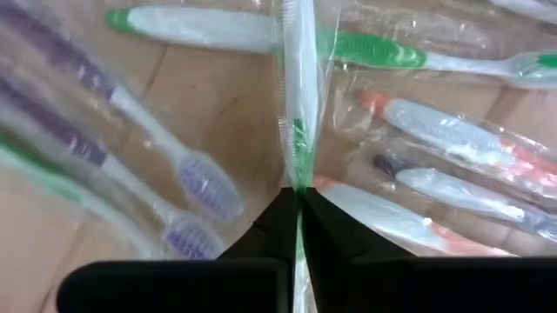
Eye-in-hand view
Input: Where along the depth axis is the green-and-white toothbrush at (299, 113), counting from the camera? [centimeters]
Output: 10.8 centimeters
Input: Let me check the distance from point (166, 108) to point (476, 250). [centimeters]
Output: 14.9 centimeters
Input: Checking: how far is point (52, 218) from my camera right now? [centimeters]
Output: 11.5 centimeters
